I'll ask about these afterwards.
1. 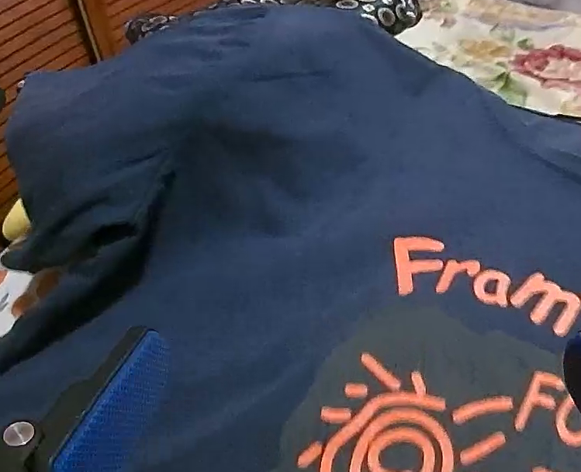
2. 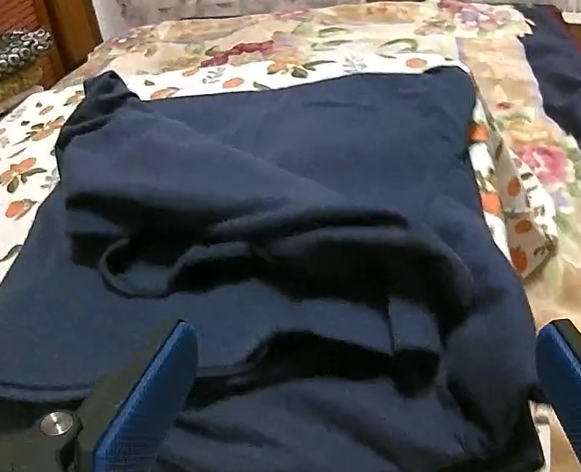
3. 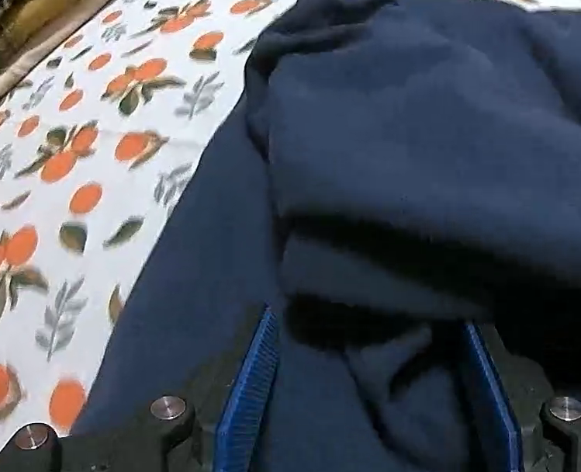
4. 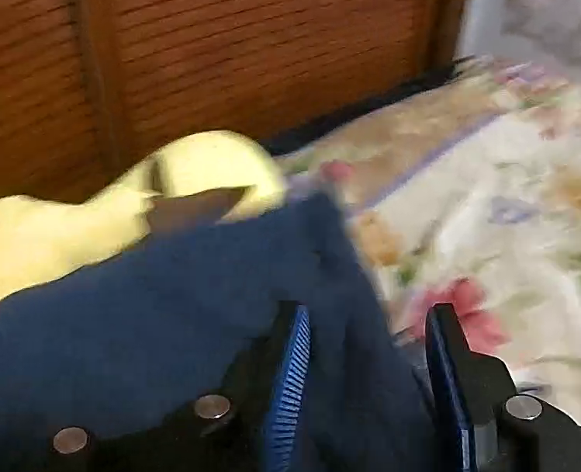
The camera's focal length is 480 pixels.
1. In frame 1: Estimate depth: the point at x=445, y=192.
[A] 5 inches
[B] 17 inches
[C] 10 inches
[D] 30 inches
[C] 10 inches
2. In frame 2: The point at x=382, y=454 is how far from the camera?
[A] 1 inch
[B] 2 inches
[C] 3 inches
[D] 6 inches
[D] 6 inches
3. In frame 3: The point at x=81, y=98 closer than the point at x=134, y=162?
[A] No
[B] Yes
[A] No
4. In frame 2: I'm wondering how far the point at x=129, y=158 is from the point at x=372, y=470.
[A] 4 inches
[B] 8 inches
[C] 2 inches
[B] 8 inches
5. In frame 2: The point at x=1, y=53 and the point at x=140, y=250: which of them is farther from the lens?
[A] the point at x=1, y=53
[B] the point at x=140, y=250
[A] the point at x=1, y=53
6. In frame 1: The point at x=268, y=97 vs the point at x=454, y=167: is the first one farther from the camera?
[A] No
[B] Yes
[B] Yes
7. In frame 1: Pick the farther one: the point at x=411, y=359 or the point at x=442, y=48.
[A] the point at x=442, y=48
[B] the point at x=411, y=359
[A] the point at x=442, y=48
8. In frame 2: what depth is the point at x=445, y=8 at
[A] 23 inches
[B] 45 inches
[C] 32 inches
[B] 45 inches
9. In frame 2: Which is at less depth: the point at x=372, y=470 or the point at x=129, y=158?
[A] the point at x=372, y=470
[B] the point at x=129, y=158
[A] the point at x=372, y=470
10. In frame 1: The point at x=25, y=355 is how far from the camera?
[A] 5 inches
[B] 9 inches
[B] 9 inches
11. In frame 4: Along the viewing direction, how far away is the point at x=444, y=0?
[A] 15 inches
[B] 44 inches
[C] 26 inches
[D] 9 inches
[B] 44 inches
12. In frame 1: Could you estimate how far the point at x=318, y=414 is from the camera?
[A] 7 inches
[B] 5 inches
[A] 7 inches
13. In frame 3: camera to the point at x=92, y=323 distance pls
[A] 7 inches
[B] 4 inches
[A] 7 inches
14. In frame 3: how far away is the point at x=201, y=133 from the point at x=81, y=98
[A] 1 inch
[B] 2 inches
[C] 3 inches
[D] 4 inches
[D] 4 inches
